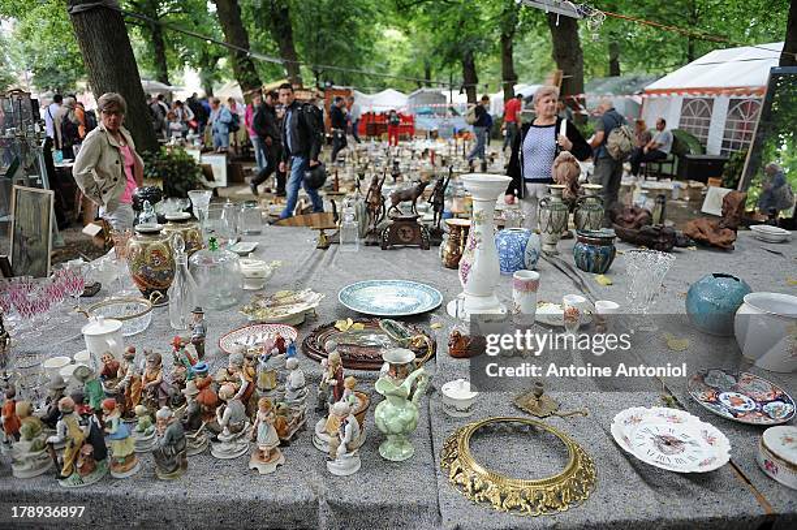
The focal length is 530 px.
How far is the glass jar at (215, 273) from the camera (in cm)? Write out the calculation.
Opposite edges: (214, 236), (214, 309)
Physical span ≈ 34.4 cm
Span in pixels = 309 - 236 = 73 px
Depth = focal length × physical span / span in pixels = 530 × 34.4 / 73 = 249.8 cm
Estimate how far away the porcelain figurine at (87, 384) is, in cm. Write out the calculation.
Opposite edges: (77, 365), (100, 409)
Physical span ≈ 14.5 cm
Span in pixels = √((100 - 77)² + (409 - 365)²) = 50 px
Depth = focal length × physical span / span in pixels = 530 × 14.5 / 50 = 153.7 cm
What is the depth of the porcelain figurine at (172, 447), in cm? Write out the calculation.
Opposite edges: (167, 406), (170, 479)
Physical span ≈ 19.5 cm
Span in pixels = √((170 - 167)² + (479 - 406)²) = 73 px
Depth = focal length × physical span / span in pixels = 530 × 19.5 / 73 = 141.6 cm
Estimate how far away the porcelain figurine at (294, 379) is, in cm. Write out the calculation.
Opposite edges: (295, 357), (295, 401)
Physical span ≈ 13.7 cm
Span in pixels = 401 - 357 = 44 px
Depth = focal length × physical span / span in pixels = 530 × 13.7 / 44 = 165.0 cm
